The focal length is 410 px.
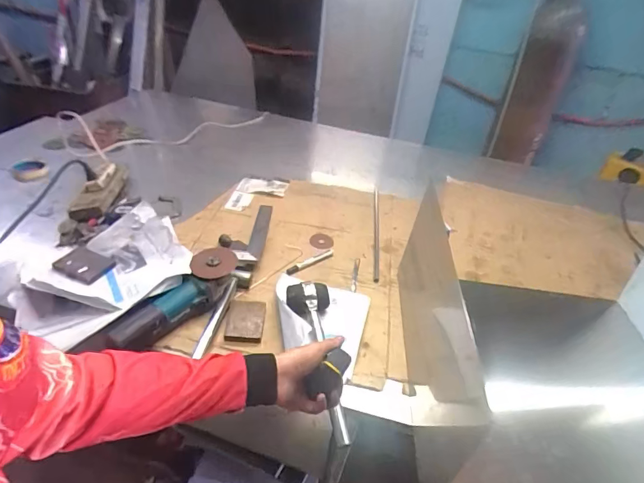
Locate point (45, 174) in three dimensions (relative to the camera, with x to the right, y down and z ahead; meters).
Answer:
(-0.814, -0.195, 1.191)

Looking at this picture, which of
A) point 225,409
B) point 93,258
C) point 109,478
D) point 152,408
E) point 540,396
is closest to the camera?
point 152,408

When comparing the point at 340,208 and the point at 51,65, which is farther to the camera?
the point at 51,65

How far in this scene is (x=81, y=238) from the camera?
37.61 inches

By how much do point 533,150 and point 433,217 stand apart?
45.42 inches

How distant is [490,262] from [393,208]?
339mm

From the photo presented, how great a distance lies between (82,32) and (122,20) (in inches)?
9.90

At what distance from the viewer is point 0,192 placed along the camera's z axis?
1.193m

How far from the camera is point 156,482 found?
50.70 inches

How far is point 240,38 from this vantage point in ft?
7.691

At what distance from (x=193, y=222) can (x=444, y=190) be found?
0.815m

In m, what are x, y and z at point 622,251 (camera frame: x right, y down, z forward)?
(0.835, 0.029, 1.125)

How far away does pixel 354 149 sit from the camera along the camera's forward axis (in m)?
1.468

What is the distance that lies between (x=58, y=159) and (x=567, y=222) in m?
1.640

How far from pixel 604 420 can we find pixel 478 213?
1.530 m

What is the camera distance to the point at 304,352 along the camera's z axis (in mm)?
555

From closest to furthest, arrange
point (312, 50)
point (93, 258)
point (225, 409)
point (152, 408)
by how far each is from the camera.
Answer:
point (152, 408)
point (225, 409)
point (93, 258)
point (312, 50)

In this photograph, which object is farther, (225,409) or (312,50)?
(312,50)

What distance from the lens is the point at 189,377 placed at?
46.5 cm

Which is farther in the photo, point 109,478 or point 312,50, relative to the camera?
point 312,50

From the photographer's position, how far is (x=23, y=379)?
1.017 ft

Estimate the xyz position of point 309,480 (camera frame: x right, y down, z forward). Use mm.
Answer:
(-38, 727, 1234)

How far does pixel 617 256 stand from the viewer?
1116 mm
